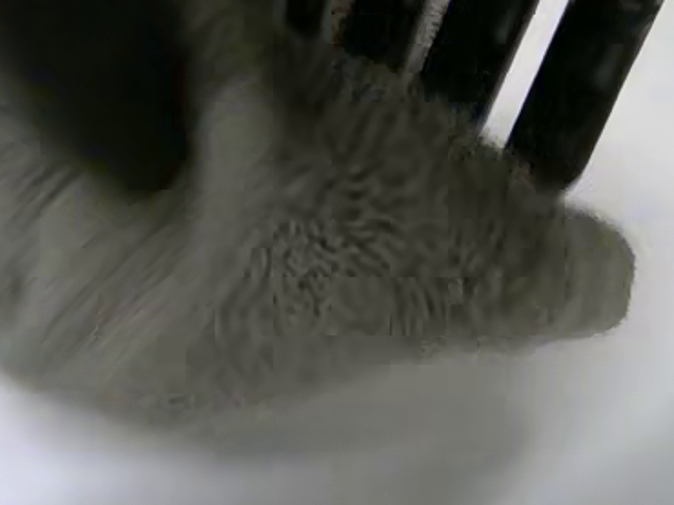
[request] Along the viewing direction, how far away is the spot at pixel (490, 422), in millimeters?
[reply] 180 millimeters.
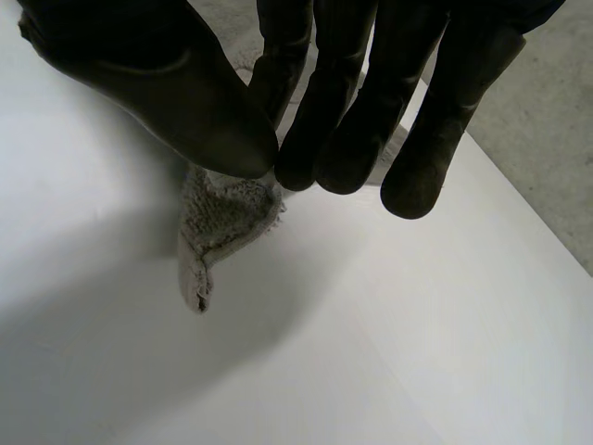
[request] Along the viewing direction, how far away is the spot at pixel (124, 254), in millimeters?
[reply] 157 millimeters.
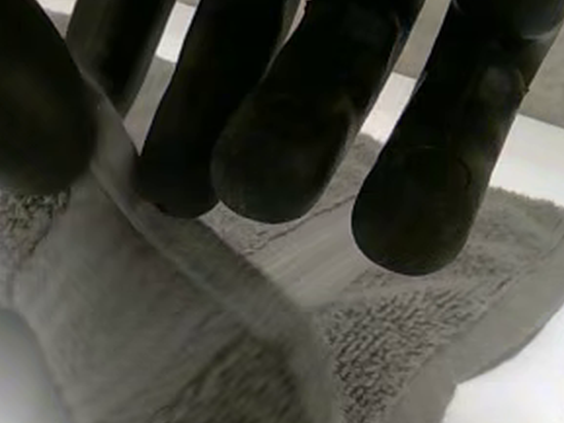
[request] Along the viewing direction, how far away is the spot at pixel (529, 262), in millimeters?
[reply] 370 millimeters.
